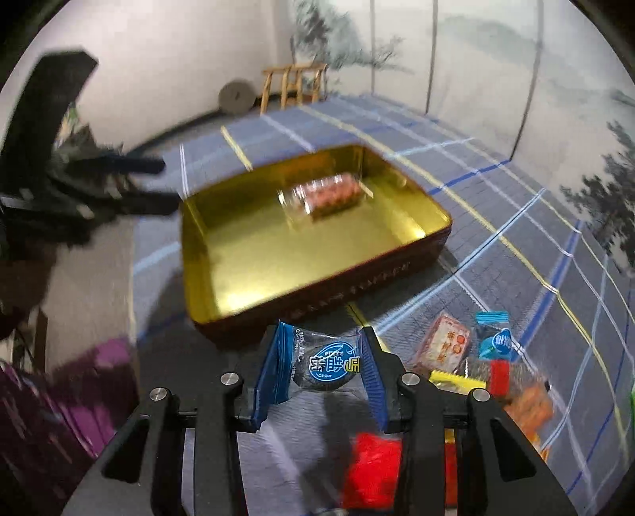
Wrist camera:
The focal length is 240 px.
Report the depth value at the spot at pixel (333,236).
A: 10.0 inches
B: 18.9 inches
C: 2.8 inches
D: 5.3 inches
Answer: A: 10.0 inches
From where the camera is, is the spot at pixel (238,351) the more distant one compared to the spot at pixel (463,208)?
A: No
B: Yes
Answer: A: No
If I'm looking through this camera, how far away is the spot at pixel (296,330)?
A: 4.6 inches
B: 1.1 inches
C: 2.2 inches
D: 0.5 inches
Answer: A: 4.6 inches
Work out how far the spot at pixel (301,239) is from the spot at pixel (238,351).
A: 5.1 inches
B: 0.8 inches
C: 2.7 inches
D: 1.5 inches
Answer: A: 5.1 inches
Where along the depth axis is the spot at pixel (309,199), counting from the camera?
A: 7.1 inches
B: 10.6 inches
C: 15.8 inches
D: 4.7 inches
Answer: B: 10.6 inches
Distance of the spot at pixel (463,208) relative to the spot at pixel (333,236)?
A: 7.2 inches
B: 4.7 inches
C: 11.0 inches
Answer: A: 7.2 inches
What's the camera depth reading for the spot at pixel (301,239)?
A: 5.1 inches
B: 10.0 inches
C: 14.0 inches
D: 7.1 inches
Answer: B: 10.0 inches
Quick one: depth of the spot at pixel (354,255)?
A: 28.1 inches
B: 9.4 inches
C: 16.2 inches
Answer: B: 9.4 inches
